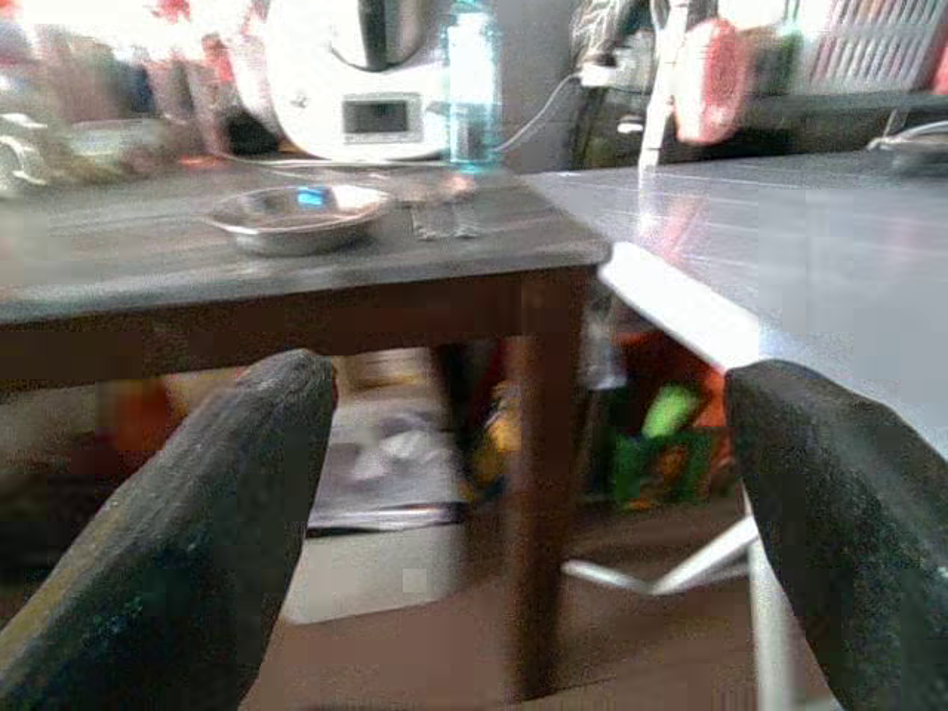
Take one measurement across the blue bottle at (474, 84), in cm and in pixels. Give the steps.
Physical size ≈ 6.6 cm
Edges: (449, 86), (499, 84)
Size in pixels = sqrt((499 - 449)^2 + (86 - 84)^2) = 50 px
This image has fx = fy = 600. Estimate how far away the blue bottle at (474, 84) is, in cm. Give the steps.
Depth = focal length * physical size / size in pixels = 600 * 6.6 / 50 = 79.2 cm
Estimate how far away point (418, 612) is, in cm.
104.3
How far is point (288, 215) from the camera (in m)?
0.594
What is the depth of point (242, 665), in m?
0.070
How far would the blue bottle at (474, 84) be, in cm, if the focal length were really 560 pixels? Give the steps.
Depth = focal length * physical size / size in pixels = 560 * 6.6 / 50 = 73.9 cm
